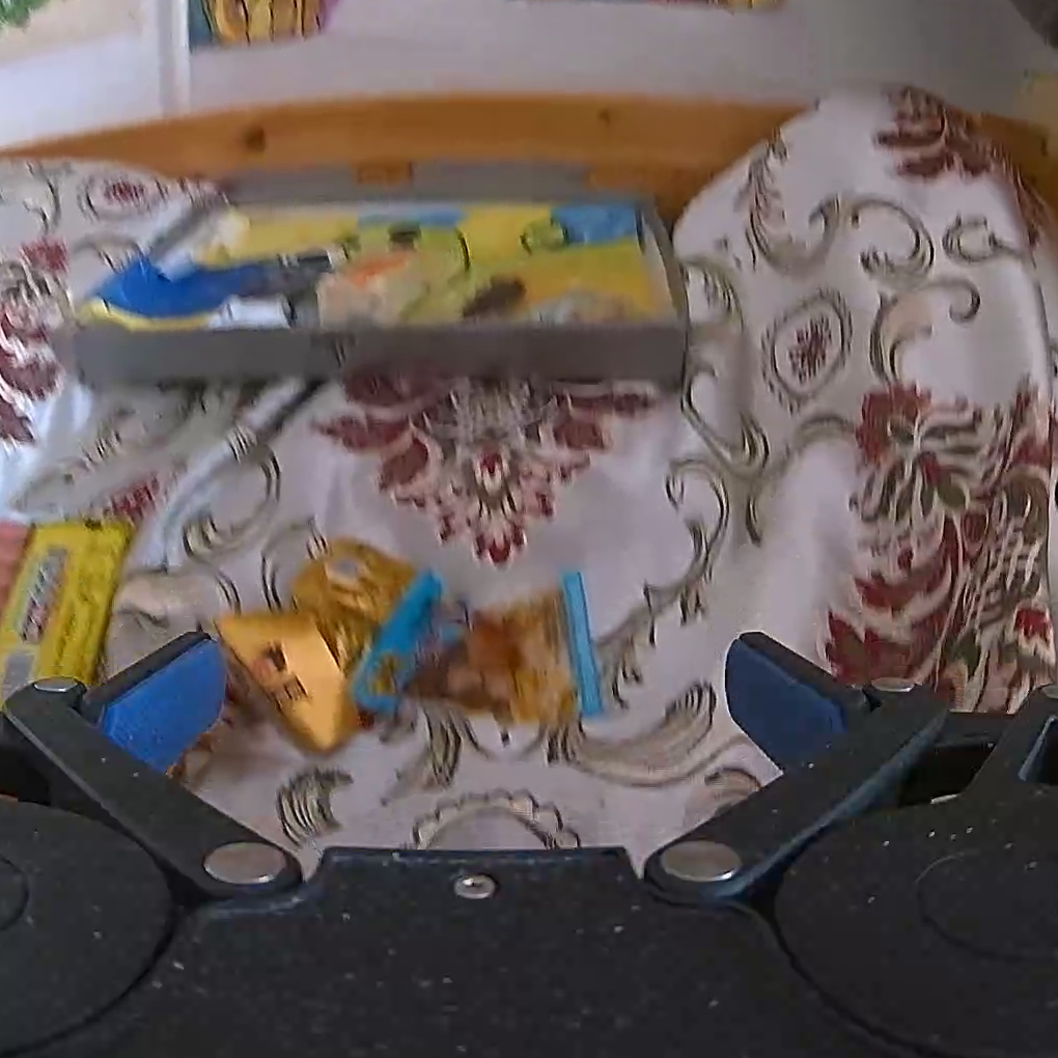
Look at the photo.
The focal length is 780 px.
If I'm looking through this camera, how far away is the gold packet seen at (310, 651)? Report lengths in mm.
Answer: 273
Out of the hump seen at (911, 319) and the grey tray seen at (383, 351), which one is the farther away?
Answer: grey tray
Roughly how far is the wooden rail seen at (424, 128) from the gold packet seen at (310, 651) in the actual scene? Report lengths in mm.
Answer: 456
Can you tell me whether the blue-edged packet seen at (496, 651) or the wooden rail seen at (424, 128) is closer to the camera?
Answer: blue-edged packet
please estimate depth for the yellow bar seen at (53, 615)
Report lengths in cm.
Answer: 30.5
